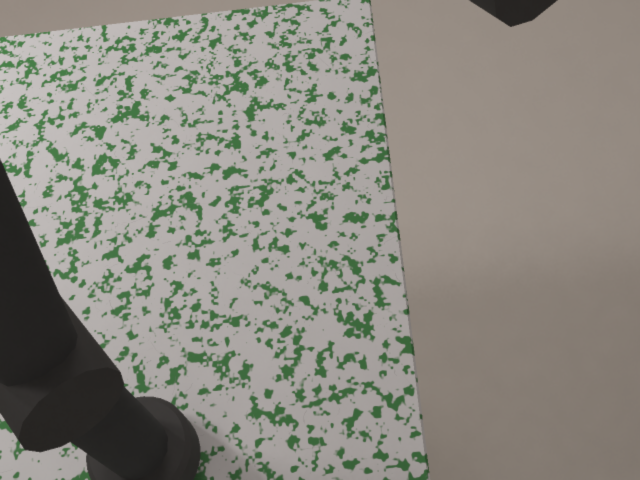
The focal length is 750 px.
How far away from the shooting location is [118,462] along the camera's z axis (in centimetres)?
49.4

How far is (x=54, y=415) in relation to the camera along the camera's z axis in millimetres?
380

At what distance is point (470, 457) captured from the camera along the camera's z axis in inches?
55.37

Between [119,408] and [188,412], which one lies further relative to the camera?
[188,412]

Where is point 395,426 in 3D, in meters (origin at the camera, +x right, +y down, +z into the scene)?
(0.057, 0.141, 0.568)

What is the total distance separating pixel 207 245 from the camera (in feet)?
2.182

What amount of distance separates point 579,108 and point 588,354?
620mm

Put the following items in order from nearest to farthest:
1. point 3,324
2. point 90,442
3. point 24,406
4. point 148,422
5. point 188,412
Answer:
point 3,324
point 24,406
point 90,442
point 148,422
point 188,412

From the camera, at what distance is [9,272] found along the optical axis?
0.308 m

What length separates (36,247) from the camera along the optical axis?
32.7 centimetres

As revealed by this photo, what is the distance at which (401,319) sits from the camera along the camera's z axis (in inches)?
24.07

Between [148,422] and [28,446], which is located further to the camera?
[148,422]

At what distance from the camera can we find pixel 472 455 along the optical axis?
1.408 m

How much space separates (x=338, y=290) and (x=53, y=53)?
42.2cm

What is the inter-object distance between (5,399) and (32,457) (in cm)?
24.0

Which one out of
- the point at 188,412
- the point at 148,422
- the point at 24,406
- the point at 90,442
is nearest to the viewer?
the point at 24,406

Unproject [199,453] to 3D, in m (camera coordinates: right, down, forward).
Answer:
(-0.090, 0.160, 0.566)

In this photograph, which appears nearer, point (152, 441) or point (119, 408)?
point (119, 408)

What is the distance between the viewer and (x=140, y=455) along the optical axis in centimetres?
50.3

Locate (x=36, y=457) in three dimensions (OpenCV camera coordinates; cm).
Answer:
(-22.0, 16.9, 58.5)

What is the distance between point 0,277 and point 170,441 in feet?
0.896

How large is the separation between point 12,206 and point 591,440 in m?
1.325

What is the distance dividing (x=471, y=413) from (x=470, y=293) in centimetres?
25.5
